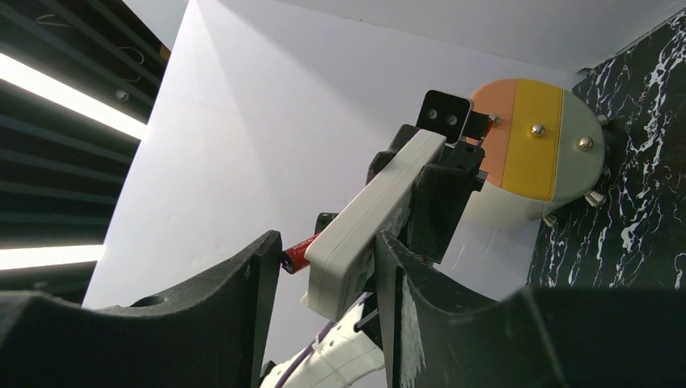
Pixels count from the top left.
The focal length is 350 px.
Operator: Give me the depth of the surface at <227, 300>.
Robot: 0.080 metres
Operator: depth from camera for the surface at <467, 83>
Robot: 0.805 metres
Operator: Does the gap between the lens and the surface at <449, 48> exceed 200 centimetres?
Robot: no
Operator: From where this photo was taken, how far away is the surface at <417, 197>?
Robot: 0.191 metres
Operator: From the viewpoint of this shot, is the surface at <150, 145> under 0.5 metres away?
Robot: no
